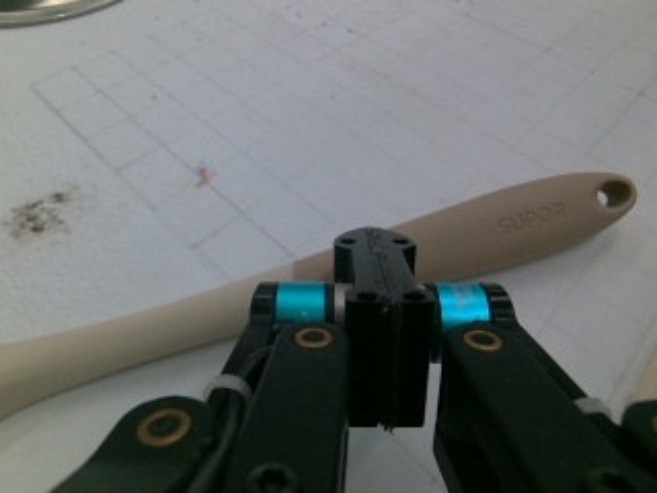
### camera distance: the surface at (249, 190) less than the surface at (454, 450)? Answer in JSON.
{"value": false}

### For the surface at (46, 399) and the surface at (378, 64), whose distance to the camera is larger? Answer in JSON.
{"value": "surface at (378, 64)"}

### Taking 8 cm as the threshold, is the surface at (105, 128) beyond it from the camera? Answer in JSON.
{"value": true}

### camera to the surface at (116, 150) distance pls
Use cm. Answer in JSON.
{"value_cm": 16.9}

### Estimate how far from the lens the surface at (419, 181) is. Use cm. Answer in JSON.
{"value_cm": 16.6}

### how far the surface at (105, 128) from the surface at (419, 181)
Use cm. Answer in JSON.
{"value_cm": 12.5}

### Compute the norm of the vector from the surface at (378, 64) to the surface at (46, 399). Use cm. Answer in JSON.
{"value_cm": 18.5}

